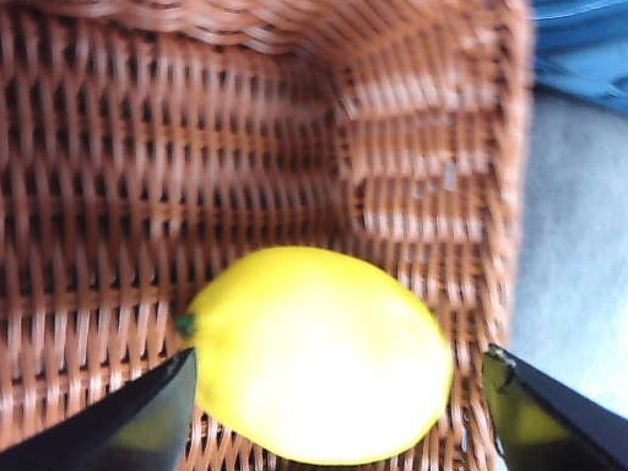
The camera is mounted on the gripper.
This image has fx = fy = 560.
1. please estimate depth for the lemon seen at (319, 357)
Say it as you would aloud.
five inches
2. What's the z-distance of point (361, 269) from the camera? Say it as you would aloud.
six inches
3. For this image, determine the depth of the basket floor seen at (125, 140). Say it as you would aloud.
six inches
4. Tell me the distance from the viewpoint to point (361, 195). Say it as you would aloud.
eight inches
